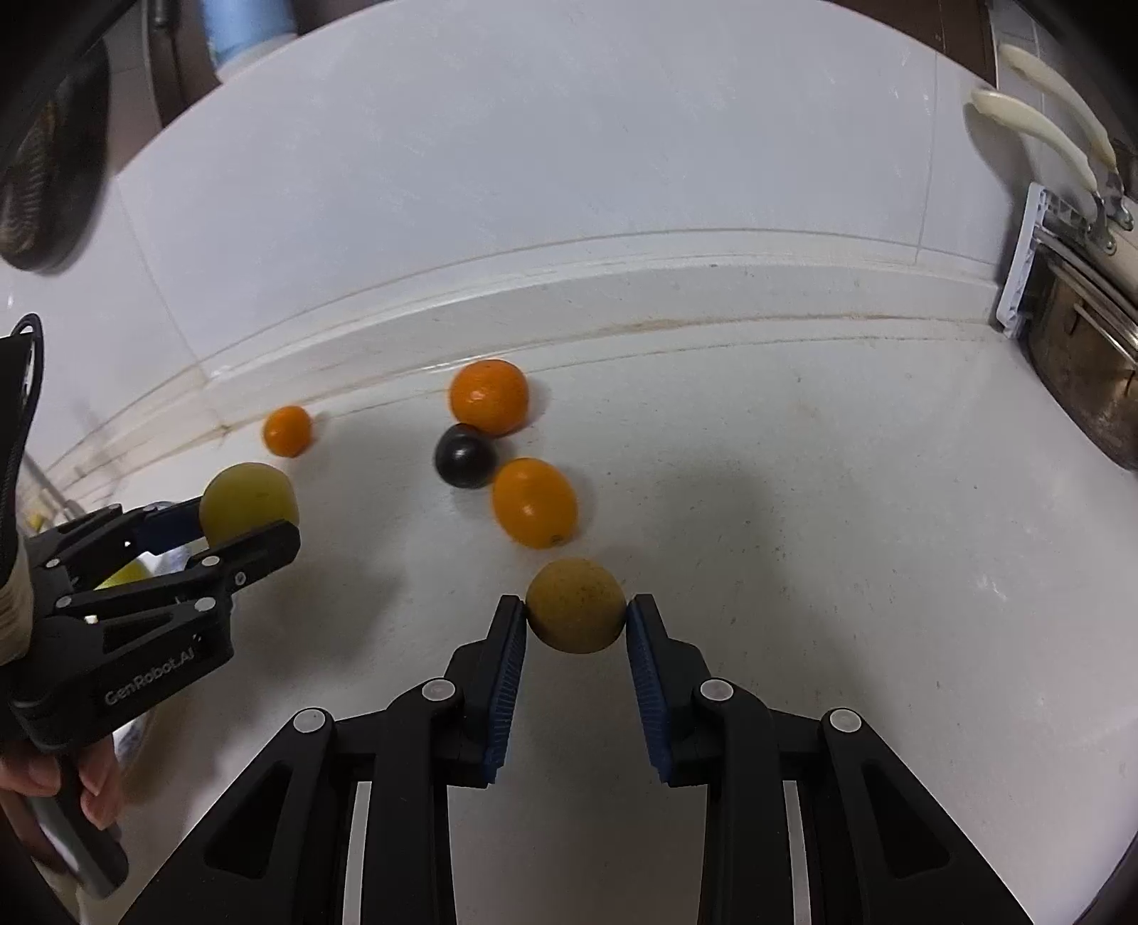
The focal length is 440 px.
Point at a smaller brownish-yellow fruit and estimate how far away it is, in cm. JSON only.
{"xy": [576, 605], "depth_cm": 11.4}
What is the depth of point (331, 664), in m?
0.148
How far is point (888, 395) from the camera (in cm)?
21.1
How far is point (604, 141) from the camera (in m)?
0.188
